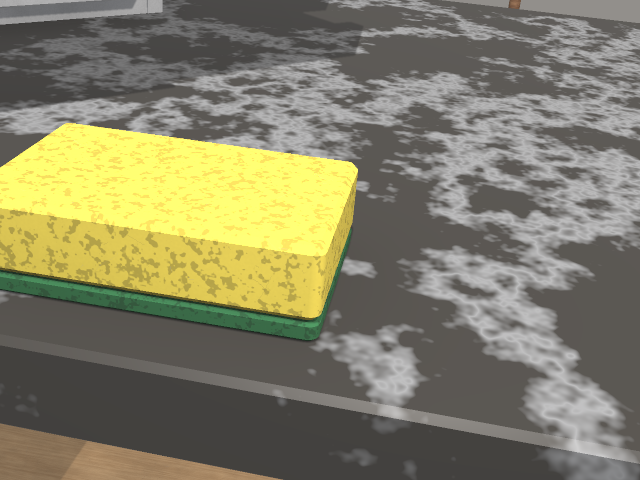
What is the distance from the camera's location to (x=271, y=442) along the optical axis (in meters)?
0.211

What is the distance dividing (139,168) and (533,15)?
20.05 inches

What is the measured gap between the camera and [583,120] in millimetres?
425

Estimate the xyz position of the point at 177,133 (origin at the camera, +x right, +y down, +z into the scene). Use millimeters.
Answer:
(-62, -46, 359)

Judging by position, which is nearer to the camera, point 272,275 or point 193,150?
point 272,275

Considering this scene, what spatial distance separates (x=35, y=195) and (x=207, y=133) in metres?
0.145

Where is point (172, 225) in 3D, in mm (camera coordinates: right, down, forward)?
(-38, -4, 216)

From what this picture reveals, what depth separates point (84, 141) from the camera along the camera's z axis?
26.4 cm

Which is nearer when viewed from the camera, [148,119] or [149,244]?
[149,244]

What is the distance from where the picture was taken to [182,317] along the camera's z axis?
22.6cm

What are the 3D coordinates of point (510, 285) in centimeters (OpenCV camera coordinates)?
(6.0, 1.4, 26.0)

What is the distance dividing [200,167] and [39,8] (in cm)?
32.4

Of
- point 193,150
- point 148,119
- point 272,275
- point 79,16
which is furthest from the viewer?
point 79,16

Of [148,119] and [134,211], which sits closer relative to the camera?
[134,211]

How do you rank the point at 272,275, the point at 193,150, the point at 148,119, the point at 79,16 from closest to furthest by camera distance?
1. the point at 272,275
2. the point at 193,150
3. the point at 148,119
4. the point at 79,16

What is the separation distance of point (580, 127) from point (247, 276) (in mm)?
256

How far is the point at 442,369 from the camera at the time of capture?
216 millimetres

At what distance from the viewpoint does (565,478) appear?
7.80 inches

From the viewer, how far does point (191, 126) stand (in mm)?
369

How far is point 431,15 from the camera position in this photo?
2.098 feet

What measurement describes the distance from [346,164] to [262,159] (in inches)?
1.05

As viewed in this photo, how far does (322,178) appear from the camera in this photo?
9.92 inches
